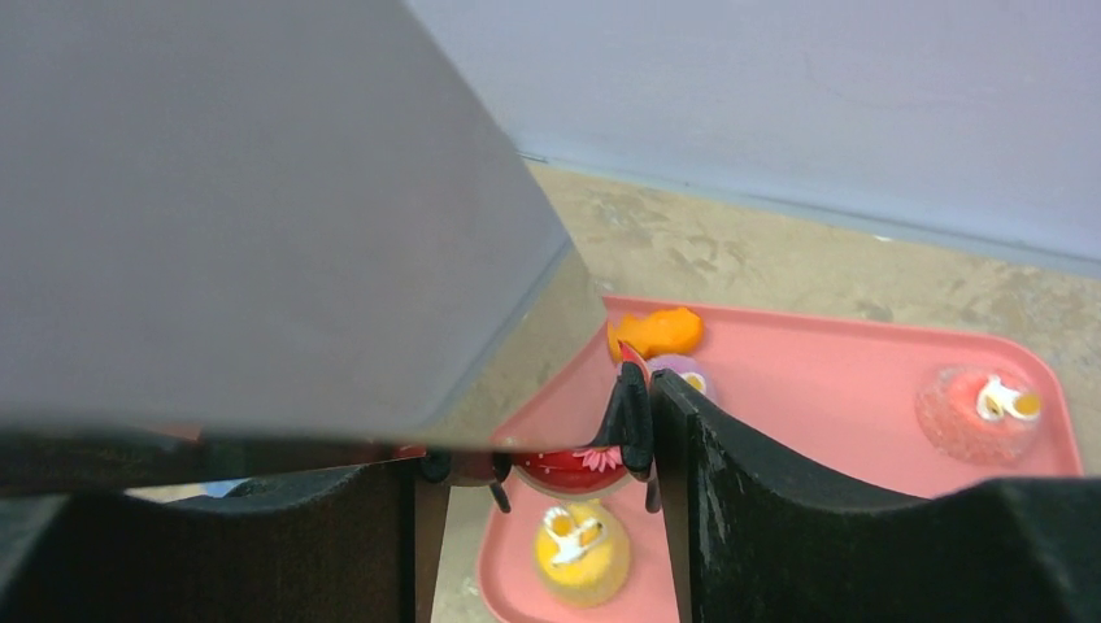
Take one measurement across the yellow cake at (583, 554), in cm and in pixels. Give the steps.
Real size: about 4.9 cm
Opposite edges: (535, 561), (629, 549)
Size in pixels = sqrt((629 - 535)^2 + (561 - 549)^2) = 95 px
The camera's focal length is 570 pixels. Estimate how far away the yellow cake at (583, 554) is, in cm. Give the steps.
Depth = focal length * real size / size in pixels = 570 * 4.9 / 95 = 29.4 cm
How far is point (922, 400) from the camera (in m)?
0.33
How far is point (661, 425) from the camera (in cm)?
12.8
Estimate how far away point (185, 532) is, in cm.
4.4
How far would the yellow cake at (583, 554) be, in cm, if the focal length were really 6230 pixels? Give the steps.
Depth = focal length * real size / size in pixels = 6230 * 4.9 / 95 = 321.3 cm
